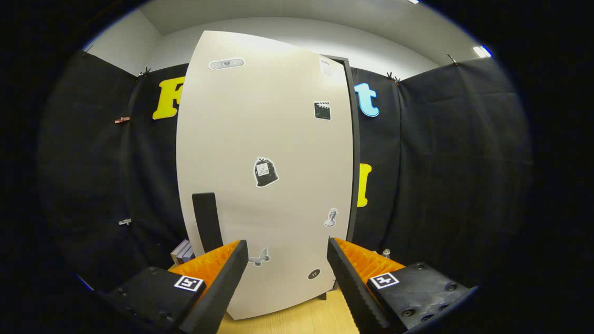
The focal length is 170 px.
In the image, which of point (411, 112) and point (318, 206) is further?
point (411, 112)

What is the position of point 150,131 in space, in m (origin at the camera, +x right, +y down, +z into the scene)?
(-0.769, -0.227, 0.645)

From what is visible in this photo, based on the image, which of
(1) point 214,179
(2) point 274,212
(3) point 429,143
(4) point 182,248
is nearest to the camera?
(1) point 214,179

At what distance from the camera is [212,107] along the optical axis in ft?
0.72

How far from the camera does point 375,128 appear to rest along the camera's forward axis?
3.206ft

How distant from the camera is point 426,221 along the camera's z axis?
0.79 m

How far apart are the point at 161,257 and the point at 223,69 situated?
1195 millimetres

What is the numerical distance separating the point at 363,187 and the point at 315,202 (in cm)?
76.1

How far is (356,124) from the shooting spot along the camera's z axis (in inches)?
15.01

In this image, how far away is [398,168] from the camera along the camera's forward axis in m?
1.03

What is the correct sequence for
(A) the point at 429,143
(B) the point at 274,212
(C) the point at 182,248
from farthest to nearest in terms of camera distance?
(A) the point at 429,143 > (C) the point at 182,248 > (B) the point at 274,212

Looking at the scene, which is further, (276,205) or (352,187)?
(352,187)

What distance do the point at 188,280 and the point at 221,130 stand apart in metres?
0.23

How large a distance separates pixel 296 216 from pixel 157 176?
2.648 feet

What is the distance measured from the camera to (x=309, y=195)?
1.060 feet

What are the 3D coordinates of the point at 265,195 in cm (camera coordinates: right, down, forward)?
(-5.2, 5.4, 27.6)

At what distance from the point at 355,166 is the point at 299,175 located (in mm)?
155

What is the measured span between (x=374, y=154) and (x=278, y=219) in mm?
887

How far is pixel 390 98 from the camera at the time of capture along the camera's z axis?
3.242 feet

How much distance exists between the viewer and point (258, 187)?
0.882 feet

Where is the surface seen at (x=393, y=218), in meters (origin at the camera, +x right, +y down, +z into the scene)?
(0.703, 0.415, 1.047)

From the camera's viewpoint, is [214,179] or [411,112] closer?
[214,179]

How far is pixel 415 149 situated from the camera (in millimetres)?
921
